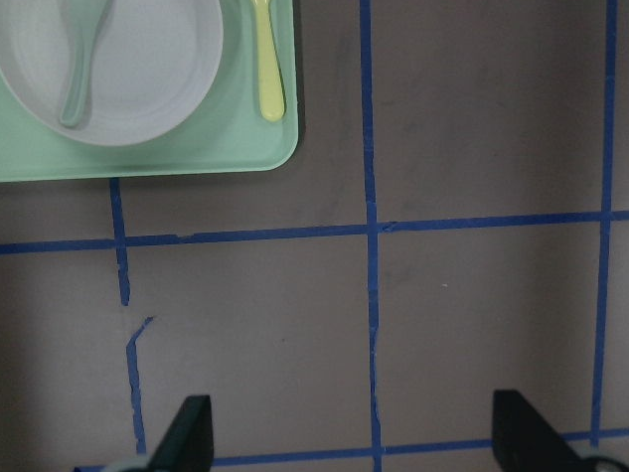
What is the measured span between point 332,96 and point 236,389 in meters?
0.304

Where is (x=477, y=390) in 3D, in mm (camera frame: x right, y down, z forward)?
(170, 161, 482)

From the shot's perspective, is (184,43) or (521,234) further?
(521,234)

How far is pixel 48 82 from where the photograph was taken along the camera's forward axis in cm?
41.7

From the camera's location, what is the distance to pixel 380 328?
467 millimetres

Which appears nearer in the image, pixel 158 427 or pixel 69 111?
pixel 69 111

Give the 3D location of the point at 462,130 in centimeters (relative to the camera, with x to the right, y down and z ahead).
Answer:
(14.2, -10.1, 44.3)

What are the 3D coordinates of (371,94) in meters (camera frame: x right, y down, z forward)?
(0.053, -0.133, 0.435)

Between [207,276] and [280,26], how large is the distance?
244 millimetres

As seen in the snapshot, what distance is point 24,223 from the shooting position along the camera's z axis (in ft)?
1.431

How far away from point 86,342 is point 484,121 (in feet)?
1.455

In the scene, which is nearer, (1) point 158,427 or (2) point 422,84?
(2) point 422,84

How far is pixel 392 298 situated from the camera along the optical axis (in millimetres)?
463

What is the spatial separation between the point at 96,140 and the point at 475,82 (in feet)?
1.166

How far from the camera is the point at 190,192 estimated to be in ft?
1.442

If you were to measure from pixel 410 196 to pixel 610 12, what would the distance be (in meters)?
0.255

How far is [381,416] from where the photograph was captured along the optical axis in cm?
48.1

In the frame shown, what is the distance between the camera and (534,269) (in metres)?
0.466

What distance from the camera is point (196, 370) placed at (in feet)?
1.523

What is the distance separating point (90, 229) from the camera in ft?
1.442

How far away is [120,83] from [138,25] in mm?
54
